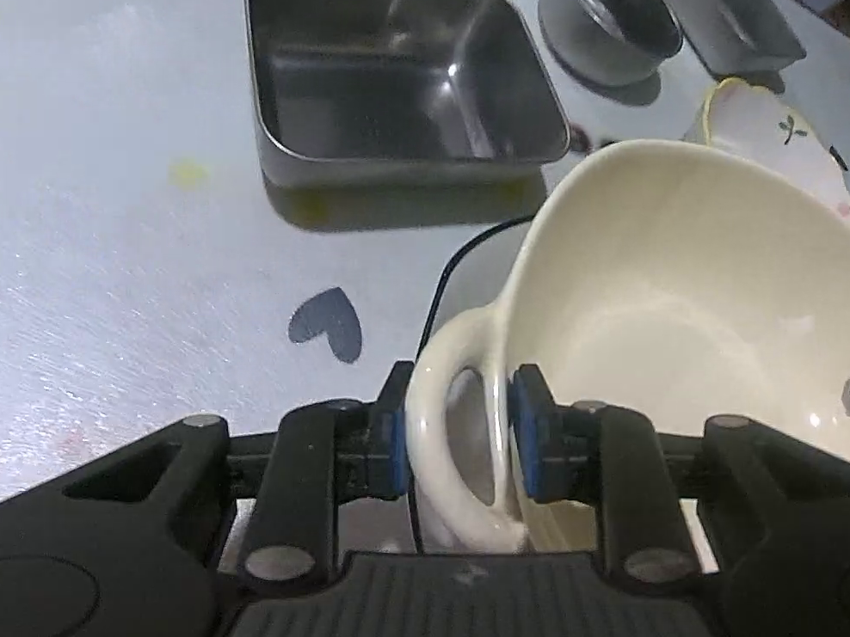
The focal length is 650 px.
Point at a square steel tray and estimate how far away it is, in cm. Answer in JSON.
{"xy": [385, 70], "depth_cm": 30.6}
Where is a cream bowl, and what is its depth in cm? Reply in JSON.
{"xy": [695, 289], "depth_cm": 20.9}
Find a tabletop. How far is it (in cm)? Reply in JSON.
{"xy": [41, 203], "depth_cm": 20.2}
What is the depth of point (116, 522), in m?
0.061
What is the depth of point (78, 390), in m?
0.181
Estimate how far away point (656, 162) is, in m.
0.186
